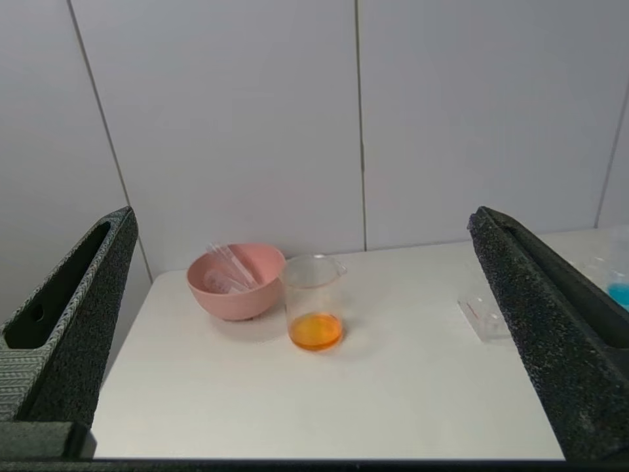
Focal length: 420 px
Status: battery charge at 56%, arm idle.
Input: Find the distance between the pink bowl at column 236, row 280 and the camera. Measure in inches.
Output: 26.7
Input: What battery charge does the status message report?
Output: The battery charge is reported as 56%.
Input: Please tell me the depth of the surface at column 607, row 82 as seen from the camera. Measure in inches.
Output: 26.5
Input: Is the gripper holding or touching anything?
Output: No, nothing visible.
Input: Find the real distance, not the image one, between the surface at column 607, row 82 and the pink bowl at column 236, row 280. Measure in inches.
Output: 25.1
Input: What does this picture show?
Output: A robot gripper's open black fingers frame a white table with a pink bowl holding clear plastic items, a clear beaker with orange liquid, and other clear containers at the right.
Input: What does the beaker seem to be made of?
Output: It seems to be made of clear glass or plastic.
